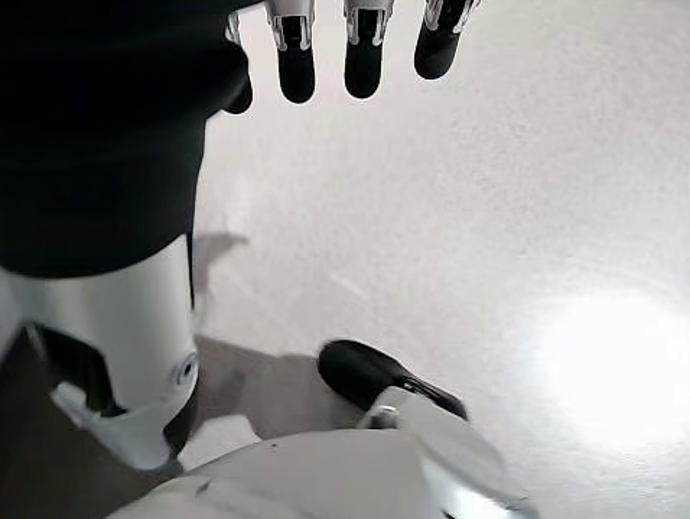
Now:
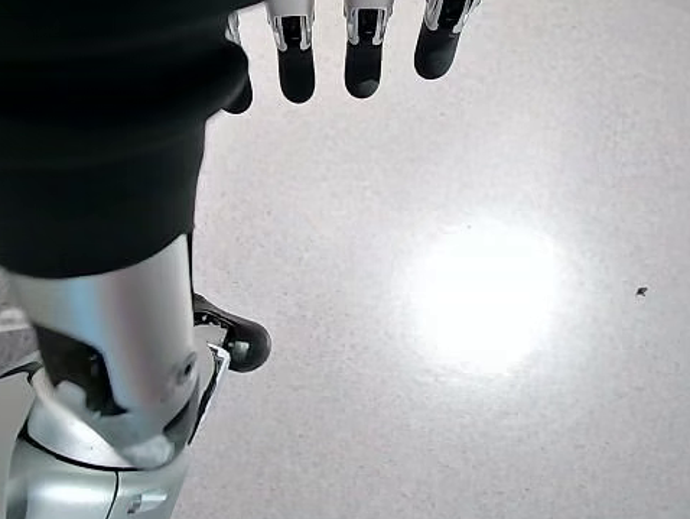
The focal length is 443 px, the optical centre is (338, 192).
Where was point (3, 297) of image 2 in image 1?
[216, 336]
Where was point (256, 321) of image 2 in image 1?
[447, 391]
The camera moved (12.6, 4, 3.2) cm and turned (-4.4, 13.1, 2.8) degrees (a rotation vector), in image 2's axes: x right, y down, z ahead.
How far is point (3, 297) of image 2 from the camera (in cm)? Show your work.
Same point in image 1: (216, 336)
Lens distortion: small
Without the rotation = (216, 336) rotated by (4.4, -13.1, -2.8) degrees = (109, 319)
Parallax in x = 109 - 3 = 106 px
Pixels from centre = 109 - 338 = -229 px
Depth = (focal length · move right - pixels from centre · move ahead) / parallax = (443 · 12.6 - (-229) · 3.2) / 106 = (5581.8 - (-732.8)) / 106 = 6314.6 / 106 = 59.6 cm
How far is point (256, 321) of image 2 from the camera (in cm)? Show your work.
Same point in image 1: (447, 391)
Lens distortion: small
Without the rotation = (447, 391) rotated by (4.4, -13.1, -2.8) degrees = (350, 343)
Parallax in x = 350 - 256 = 94 px
Pixels from centre = 350 - 338 = 12 px
Depth = (focal length · move right - pixels from centre · move ahead) / parallax = (443 · 12.6 - 12 · 3.2) / 94 = (5581.8 - 38.4) / 94 = 5543.4 / 94 = 59.0 cm
